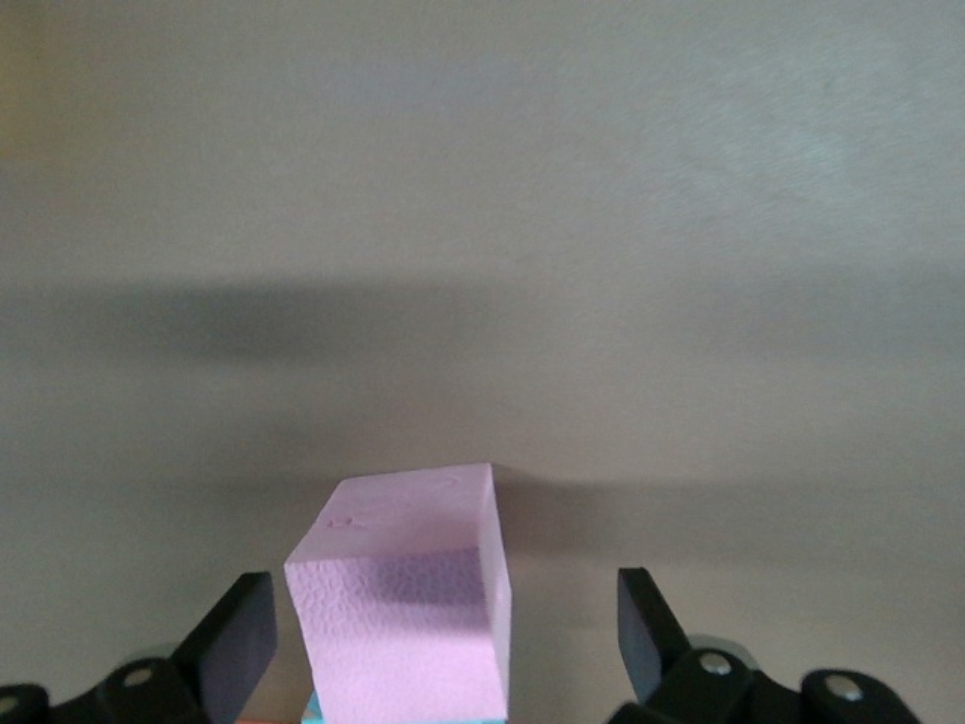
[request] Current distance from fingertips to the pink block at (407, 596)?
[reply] approximately 16 mm
